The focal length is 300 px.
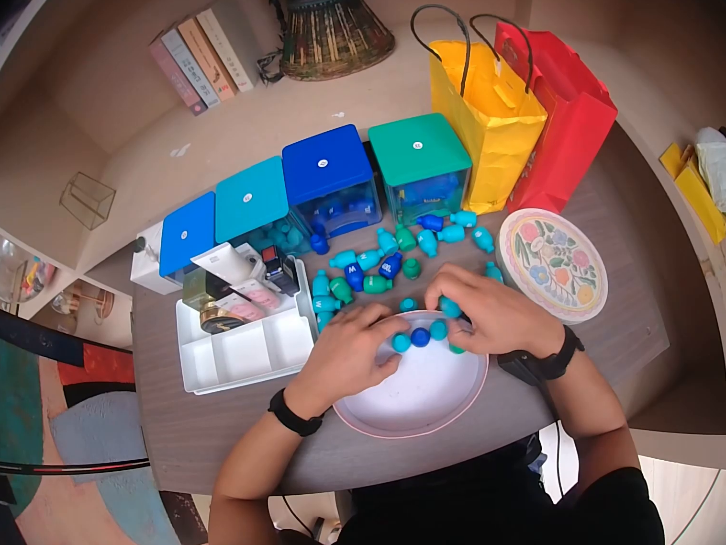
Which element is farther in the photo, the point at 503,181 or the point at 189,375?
the point at 189,375

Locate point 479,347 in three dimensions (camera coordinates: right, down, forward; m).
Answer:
(0.126, 0.081, 0.295)

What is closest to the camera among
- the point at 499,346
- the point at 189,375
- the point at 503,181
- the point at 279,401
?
the point at 499,346

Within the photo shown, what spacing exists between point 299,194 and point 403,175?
0.465ft

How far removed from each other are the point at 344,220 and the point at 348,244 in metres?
0.04

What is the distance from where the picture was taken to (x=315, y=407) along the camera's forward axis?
0.32 meters

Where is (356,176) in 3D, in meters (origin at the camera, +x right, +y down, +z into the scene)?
(-0.010, -0.127, 0.379)

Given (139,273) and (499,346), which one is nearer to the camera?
(499,346)

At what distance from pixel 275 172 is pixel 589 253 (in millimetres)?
504

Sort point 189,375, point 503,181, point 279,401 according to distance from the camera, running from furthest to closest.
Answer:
1. point 189,375
2. point 503,181
3. point 279,401

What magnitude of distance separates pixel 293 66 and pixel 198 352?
2.146 feet

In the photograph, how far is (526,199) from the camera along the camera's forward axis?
407mm

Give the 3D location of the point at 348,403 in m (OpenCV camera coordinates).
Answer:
(-0.021, 0.184, 0.388)

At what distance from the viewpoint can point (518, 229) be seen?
1.318 ft

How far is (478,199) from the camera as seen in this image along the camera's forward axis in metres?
0.42

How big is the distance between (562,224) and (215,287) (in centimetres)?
54.7

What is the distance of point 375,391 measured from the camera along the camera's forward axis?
38.6 centimetres

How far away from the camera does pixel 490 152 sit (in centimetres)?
31.6

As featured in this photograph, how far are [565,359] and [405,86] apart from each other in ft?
1.83

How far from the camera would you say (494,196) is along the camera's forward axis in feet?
1.33

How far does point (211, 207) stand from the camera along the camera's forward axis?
41.5 cm

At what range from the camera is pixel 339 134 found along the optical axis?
413 millimetres

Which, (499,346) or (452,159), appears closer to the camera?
(499,346)
